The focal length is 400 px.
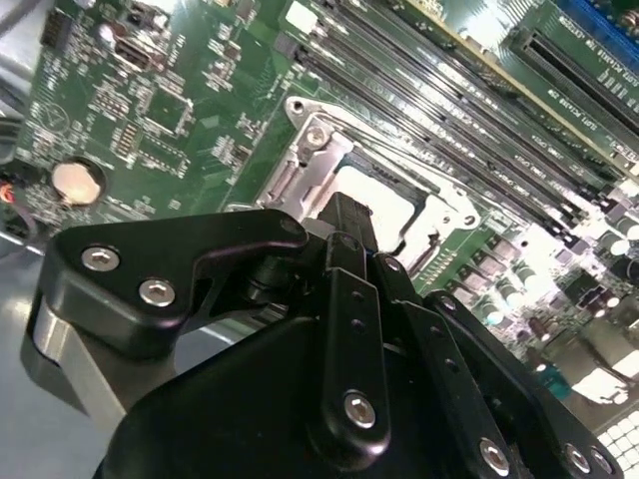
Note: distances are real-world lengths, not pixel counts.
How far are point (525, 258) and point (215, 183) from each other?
0.510ft

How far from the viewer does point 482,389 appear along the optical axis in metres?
0.102

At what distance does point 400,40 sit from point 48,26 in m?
0.134

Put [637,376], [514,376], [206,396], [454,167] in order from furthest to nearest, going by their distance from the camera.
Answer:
1. [637,376]
2. [454,167]
3. [514,376]
4. [206,396]

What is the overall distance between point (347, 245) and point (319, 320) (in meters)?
0.039

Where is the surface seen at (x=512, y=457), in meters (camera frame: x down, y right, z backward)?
(0.038, 0.034, -0.068)

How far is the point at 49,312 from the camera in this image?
68 mm

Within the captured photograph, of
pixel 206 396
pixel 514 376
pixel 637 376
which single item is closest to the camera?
pixel 206 396

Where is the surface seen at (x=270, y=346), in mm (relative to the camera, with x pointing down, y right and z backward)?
(21, -9, -76)

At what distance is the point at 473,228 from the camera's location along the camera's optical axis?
0.187m

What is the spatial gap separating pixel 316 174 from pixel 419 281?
80 mm

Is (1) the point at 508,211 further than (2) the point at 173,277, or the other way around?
(1) the point at 508,211

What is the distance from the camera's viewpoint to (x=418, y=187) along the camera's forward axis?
0.177 metres

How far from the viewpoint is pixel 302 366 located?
75mm

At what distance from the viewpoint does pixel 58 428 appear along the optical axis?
0.190 metres

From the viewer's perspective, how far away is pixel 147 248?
0.077 metres

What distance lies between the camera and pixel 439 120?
16.3 centimetres

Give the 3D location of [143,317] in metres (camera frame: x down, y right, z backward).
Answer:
(0.013, -0.029, -0.064)

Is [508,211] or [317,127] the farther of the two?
[508,211]

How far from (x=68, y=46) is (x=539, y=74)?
18.6cm

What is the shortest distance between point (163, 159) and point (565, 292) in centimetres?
21.0

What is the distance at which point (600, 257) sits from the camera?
0.642 ft
